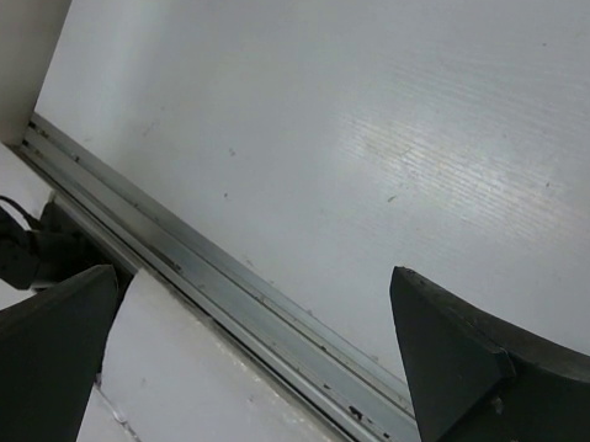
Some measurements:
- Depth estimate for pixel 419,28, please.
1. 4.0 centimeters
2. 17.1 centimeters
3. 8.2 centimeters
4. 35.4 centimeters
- 4
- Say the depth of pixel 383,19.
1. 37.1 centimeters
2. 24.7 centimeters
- 1
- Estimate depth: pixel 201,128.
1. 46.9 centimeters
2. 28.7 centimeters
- 1
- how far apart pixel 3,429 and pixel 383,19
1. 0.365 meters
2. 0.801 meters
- 1
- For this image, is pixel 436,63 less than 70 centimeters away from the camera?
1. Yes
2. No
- 1
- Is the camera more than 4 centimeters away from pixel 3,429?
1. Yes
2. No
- 1
